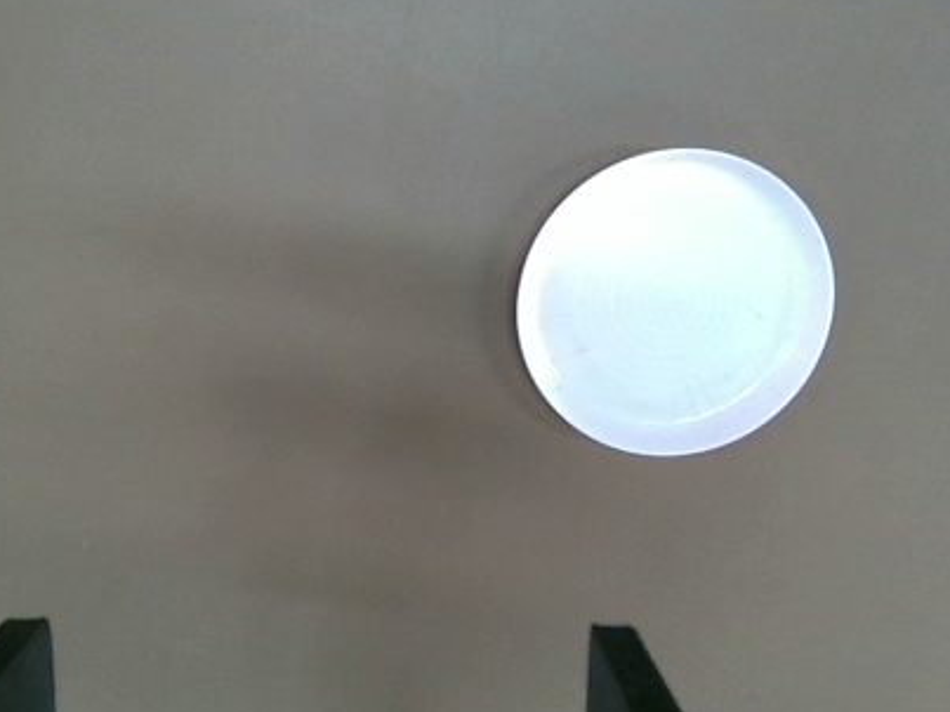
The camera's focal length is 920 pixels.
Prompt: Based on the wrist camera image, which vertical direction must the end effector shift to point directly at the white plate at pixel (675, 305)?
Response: up

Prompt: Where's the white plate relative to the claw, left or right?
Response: right

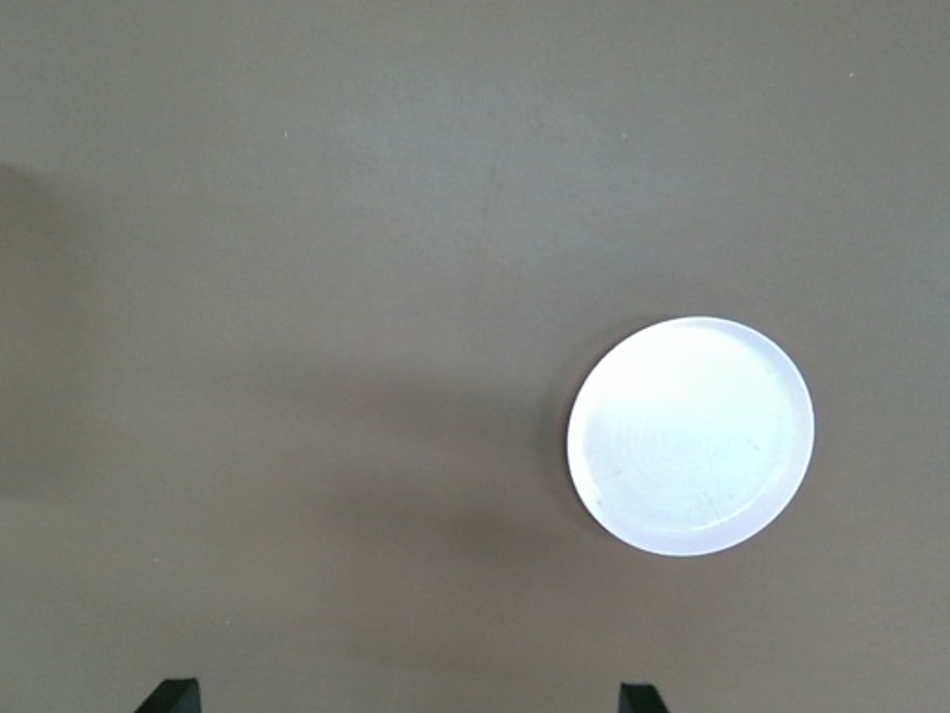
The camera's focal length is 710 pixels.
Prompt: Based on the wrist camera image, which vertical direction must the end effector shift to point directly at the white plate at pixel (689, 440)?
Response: up

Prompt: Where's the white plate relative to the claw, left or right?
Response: right

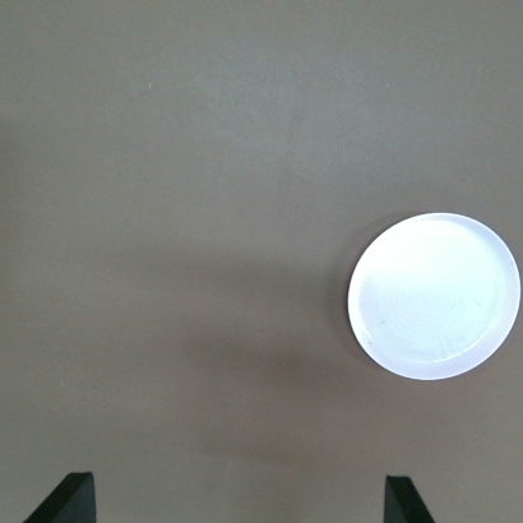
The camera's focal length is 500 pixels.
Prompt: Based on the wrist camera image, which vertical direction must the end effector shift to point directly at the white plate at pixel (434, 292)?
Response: up

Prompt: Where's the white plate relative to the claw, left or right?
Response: right

